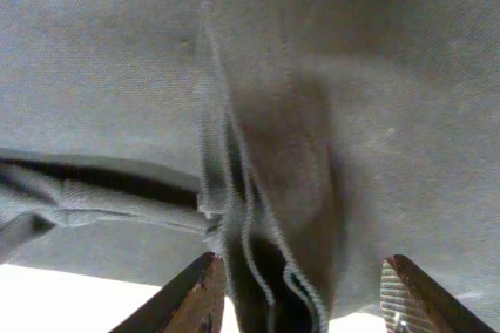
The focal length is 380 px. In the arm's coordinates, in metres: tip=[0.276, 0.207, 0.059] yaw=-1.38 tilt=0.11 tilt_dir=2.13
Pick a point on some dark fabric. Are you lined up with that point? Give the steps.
Dark fabric: pixel (420, 70)
Spot straight below the gripper: (316, 167)
Offset right in the picture ≈ 0.033 m
Offset up in the picture ≈ 0.036 m
Picture right, in the arm's axes = (cos(yaw), sin(yaw)) = (cos(-1.38), sin(-1.38)) = (0.190, -0.982)
Picture up, in the arm's axes = (-sin(yaw), cos(yaw)) = (0.982, 0.190)
Move = offset right * picture right + offset up * picture up = 0.033 * (0.190, -0.982) + 0.036 * (0.982, 0.190) = (0.042, -0.026) m
New position = tip + move = (0.276, 0.207) + (0.042, -0.026) = (0.318, 0.181) m
Distance to move = sqrt(0.042^2 + (-0.026)^2) = 0.049 m
Lined up (within 0.02 m)? 0.049 >= 0.02, so no
